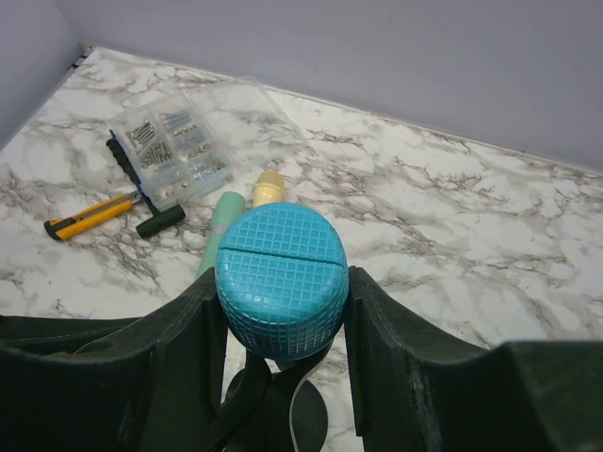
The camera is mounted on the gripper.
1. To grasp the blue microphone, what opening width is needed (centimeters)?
4.0 centimetres
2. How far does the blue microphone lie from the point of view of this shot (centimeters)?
10.9 centimetres
